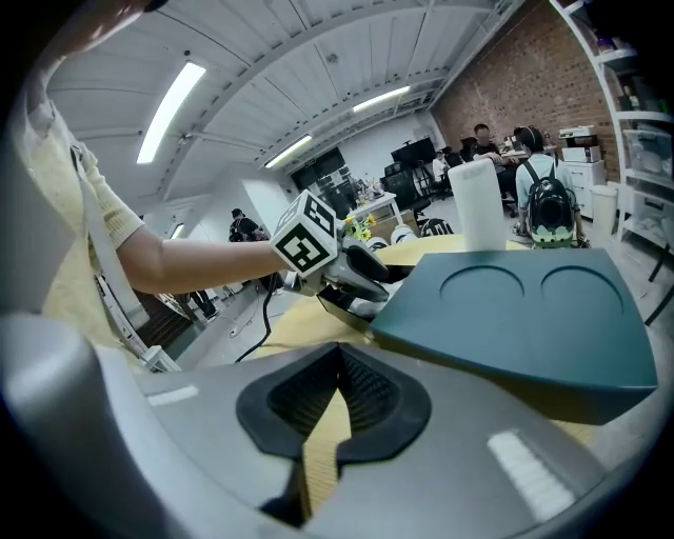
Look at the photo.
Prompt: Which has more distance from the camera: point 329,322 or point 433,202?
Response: Point 433,202

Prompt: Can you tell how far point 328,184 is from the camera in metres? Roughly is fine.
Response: 4.6 m

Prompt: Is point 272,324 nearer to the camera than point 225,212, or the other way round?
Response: Point 272,324

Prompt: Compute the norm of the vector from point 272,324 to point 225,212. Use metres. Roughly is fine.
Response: 3.0 m

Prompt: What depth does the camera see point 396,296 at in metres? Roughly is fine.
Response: 0.2 m

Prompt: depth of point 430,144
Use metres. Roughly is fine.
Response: 3.3 m

